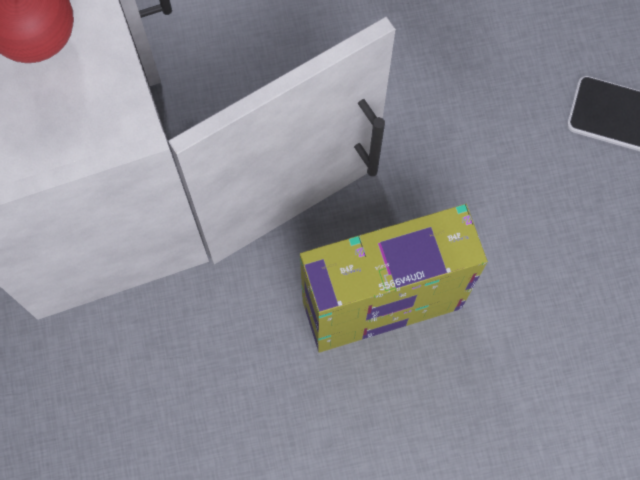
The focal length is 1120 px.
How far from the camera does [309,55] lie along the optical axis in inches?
51.30

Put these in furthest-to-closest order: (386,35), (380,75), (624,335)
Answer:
(624,335), (380,75), (386,35)

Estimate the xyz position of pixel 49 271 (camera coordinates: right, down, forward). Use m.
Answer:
(-0.261, 0.030, 1.079)

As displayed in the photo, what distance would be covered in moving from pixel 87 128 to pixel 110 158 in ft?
0.108

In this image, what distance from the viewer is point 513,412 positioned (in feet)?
3.893

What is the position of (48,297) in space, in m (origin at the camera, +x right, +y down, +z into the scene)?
(-0.280, 0.059, 1.154)

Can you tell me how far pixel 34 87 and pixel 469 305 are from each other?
1.761 ft

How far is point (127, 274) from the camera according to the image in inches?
46.21

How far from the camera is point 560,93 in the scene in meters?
1.290

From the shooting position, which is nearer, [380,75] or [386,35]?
[386,35]

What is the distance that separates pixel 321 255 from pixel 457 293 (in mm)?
173

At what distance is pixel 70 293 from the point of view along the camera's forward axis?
45.94 inches

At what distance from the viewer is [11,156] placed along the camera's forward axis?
90.0 centimetres

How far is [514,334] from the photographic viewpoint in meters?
1.210

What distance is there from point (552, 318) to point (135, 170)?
522 mm

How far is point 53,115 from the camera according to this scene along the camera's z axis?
910 millimetres

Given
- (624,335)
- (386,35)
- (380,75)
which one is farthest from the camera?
(624,335)

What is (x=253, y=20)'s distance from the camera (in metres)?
1.315

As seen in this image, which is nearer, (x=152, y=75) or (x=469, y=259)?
(x=469, y=259)

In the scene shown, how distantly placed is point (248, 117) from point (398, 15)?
0.457 m

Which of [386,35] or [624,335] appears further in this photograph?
[624,335]

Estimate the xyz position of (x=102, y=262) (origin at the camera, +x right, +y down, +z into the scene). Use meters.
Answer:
(-0.216, 0.022, 1.109)

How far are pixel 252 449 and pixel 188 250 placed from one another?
220mm
